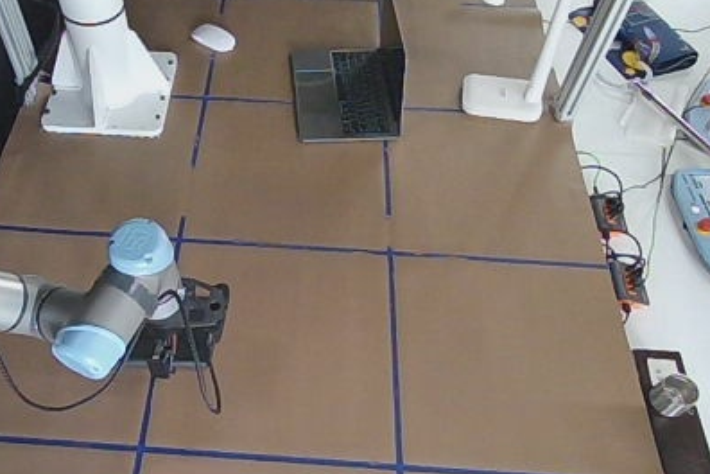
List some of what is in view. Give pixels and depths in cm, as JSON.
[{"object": "grey laptop", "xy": [359, 92], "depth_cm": 149.3}, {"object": "white desk lamp", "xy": [483, 97], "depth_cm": 145.3}, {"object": "white computer mouse", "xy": [217, 38], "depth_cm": 156.8}, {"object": "orange electronics boards", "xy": [628, 273], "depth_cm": 128.7}, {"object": "blue space pattern pouch", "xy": [644, 43], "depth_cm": 171.9}, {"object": "metal cup", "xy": [676, 394], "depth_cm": 109.2}]
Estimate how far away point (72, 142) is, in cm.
140.1
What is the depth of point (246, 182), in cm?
134.2
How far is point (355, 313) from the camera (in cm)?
116.4
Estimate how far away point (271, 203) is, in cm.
130.9
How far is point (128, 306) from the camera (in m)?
0.79
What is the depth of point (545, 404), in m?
1.07
